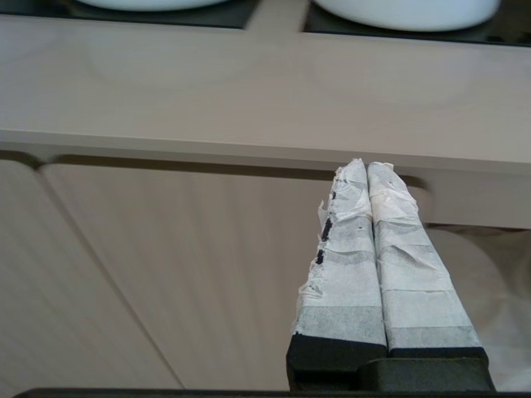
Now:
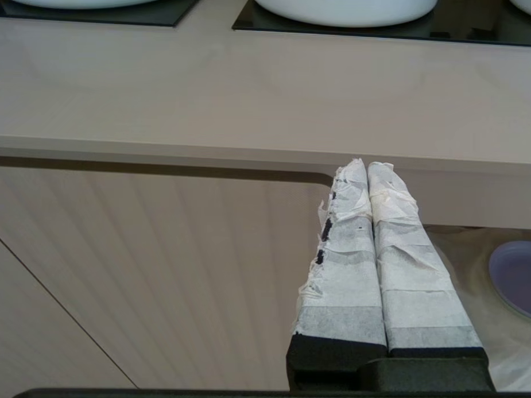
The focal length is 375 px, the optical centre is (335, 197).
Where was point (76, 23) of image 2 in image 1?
[146, 26]
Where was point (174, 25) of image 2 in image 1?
[240, 27]
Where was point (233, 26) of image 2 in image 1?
[303, 28]
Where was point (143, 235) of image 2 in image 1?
[224, 234]
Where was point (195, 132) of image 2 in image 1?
[292, 132]
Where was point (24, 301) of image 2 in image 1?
[89, 299]
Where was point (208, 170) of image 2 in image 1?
[301, 170]
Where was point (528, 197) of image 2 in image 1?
out of view
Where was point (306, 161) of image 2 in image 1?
[404, 162]
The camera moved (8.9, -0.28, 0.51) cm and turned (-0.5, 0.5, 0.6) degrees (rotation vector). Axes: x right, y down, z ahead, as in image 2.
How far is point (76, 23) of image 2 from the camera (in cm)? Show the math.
Match in image 1: (146, 26)
Lens distortion: small
With the camera's turn undone = (146, 26) rotated by (0.5, -0.5, -0.6) degrees = (139, 23)
Shift in x = 139 - 76 = 63 px
Pixels from centre = 139 - 335 = -196 px
Depth = (focal length * move right - pixels from centre * move ahead) / shift = (375 * 8.9 - (-196) * 0.51) / 63 = (3337.5 - (-99.96)) / 63 = 3437.46 / 63 = 54.6 cm
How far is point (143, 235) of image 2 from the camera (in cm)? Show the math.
Match in image 1: (224, 234)
Lens distortion: small
With the camera's turn undone = (224, 234) rotated by (0.5, -0.5, -0.6) degrees = (221, 232)
Shift in x = 221 - 143 = 78 px
Pixels from centre = 221 - 335 = -114 px
Depth = (focal length * move right - pixels from centre * move ahead) / shift = (375 * 8.9 - (-114) * 0.51) / 78 = (3337.5 - (-58.14)) / 78 = 3395.64 / 78 = 43.5 cm
